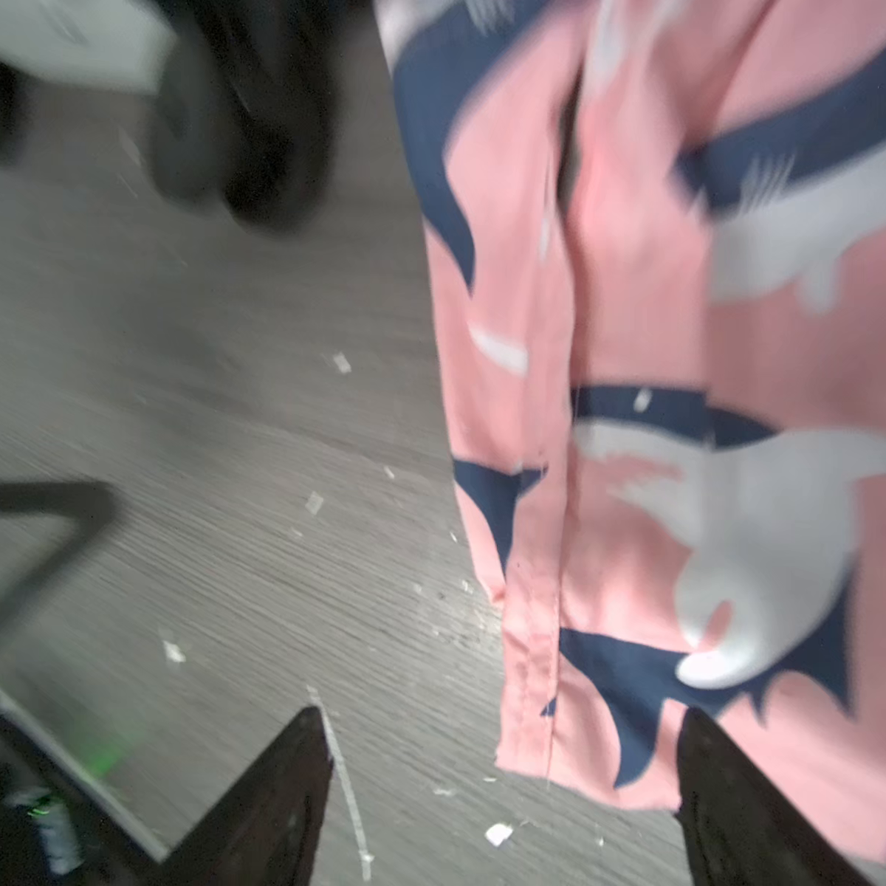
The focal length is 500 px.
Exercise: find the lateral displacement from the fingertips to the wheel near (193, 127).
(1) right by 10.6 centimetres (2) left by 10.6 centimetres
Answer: (2) left by 10.6 centimetres
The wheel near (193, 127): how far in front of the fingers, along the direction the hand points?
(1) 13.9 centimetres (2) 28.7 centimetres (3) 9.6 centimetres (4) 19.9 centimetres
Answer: (1) 13.9 centimetres
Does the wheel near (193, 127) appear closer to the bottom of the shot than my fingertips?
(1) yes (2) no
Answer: (2) no
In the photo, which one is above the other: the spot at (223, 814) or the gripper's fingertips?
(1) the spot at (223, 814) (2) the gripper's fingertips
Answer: (2) the gripper's fingertips
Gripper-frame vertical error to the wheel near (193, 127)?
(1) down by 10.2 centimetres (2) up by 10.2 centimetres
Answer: (2) up by 10.2 centimetres
